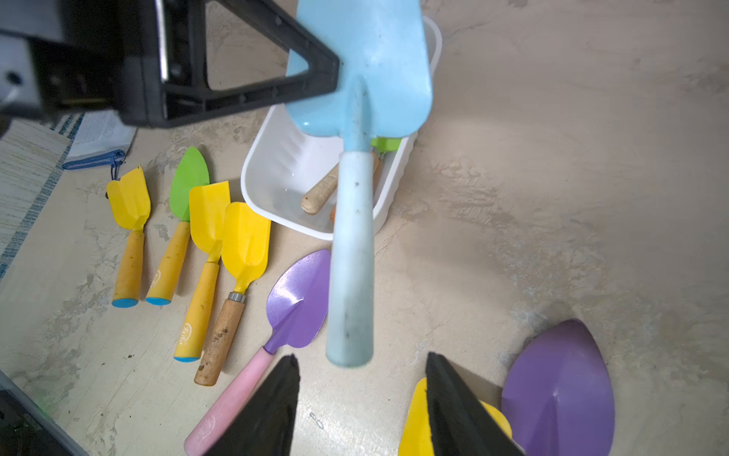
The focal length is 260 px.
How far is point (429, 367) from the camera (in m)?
0.092
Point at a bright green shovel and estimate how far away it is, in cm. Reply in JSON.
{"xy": [191, 174], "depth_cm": 37.5}
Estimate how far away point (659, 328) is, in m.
0.204
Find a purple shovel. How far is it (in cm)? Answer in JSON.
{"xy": [558, 401], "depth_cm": 20.2}
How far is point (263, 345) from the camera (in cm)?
28.8
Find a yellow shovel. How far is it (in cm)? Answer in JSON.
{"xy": [209, 197], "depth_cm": 34.3}
